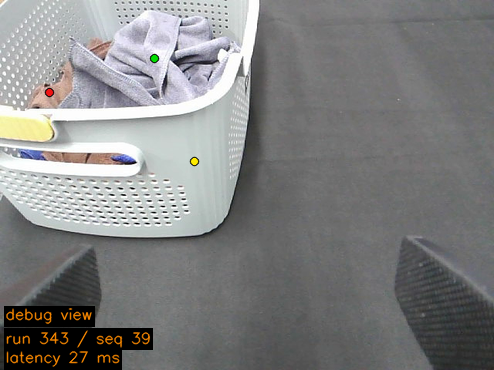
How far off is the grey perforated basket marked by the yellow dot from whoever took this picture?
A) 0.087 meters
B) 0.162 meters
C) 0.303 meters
C) 0.303 meters

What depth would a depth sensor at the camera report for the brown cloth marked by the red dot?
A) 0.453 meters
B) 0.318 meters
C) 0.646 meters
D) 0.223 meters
A) 0.453 meters

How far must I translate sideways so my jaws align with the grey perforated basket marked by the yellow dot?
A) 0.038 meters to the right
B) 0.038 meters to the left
B) 0.038 meters to the left

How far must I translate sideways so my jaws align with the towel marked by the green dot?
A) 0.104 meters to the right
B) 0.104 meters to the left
B) 0.104 meters to the left

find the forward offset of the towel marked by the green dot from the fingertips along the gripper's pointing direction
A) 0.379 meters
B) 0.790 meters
A) 0.379 meters

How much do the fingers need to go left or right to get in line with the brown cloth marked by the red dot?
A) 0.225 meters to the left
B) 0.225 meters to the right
A) 0.225 meters to the left

